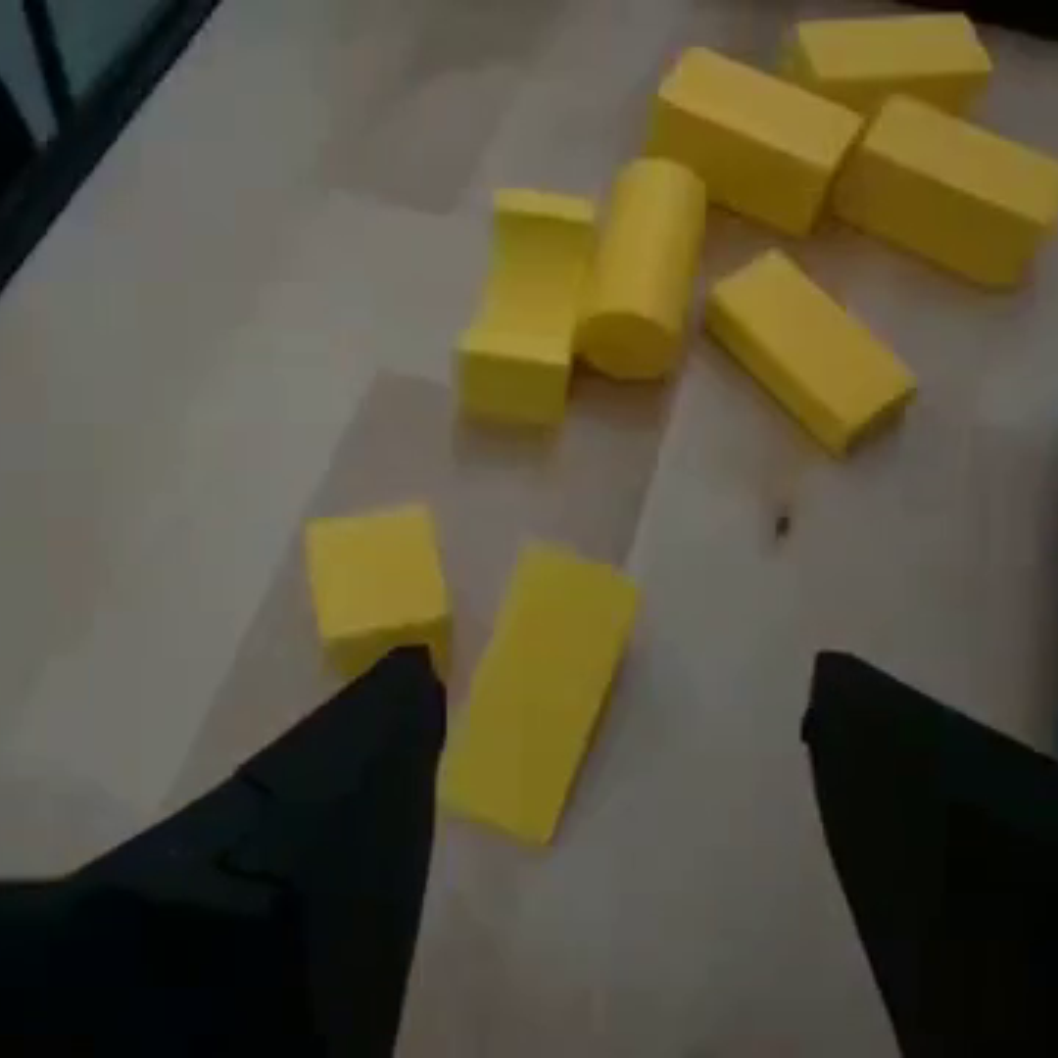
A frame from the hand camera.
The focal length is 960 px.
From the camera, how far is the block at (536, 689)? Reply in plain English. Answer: The camera sees the block at (536, 689) at a depth of 0.221 metres.
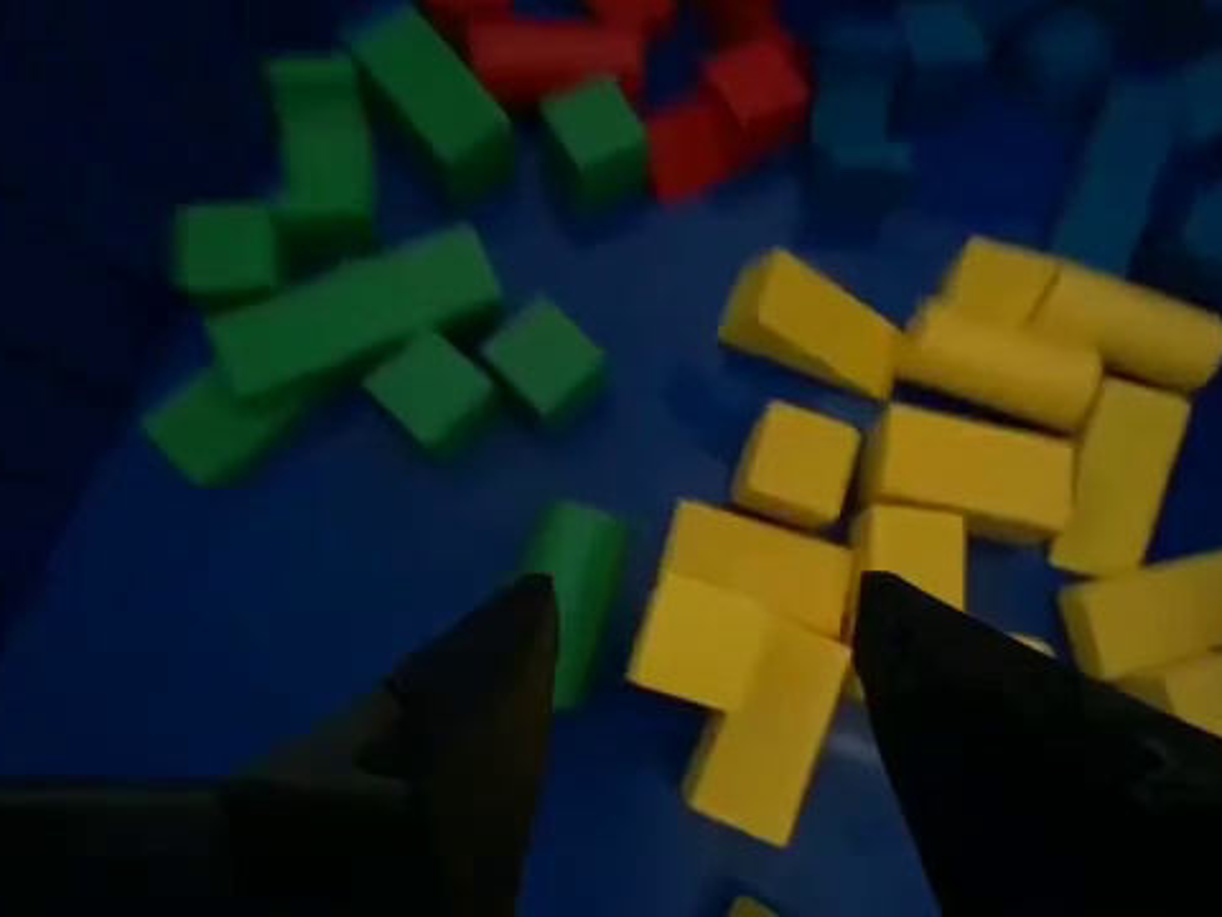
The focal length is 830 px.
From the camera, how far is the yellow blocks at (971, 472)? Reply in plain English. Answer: The camera sees the yellow blocks at (971, 472) at a depth of 0.261 metres.
